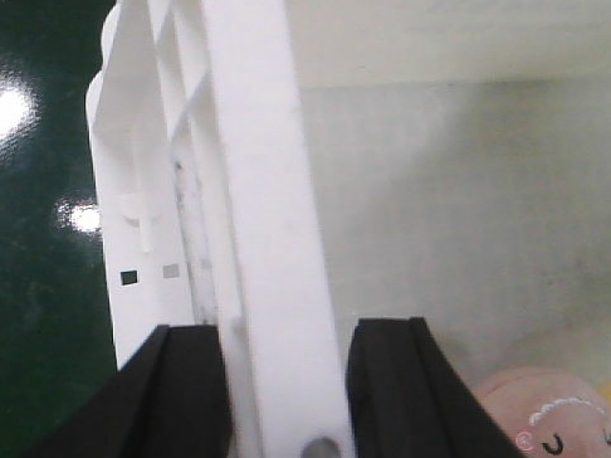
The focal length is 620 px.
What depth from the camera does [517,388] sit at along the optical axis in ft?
0.970

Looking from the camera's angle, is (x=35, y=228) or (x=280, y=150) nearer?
(x=280, y=150)

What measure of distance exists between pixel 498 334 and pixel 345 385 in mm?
301

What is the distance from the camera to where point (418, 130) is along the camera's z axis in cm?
37.2

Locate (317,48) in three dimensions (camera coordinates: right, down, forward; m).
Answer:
(0.006, -0.088, 0.298)

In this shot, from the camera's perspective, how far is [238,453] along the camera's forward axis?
4.26 inches

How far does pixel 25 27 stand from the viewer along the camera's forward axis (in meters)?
0.439

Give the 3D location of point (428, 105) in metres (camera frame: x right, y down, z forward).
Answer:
(0.074, -0.075, 0.376)

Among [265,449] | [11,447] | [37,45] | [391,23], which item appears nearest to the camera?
[265,449]

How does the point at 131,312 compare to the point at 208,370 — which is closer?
the point at 208,370

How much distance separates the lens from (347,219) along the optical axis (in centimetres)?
34.8

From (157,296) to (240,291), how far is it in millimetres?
200

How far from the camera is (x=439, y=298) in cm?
36.3

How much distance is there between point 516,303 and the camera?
38.1 centimetres

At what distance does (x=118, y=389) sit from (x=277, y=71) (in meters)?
0.056

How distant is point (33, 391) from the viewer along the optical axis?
0.369m

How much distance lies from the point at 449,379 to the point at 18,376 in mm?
341

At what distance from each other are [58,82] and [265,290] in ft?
1.300

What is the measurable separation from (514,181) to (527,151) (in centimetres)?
2.4

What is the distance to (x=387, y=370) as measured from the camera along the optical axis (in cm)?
9.4

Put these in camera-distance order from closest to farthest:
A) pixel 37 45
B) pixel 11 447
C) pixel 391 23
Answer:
pixel 391 23
pixel 11 447
pixel 37 45

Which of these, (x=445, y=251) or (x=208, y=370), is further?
(x=445, y=251)

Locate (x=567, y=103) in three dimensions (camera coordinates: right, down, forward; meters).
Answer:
(0.175, -0.084, 0.417)
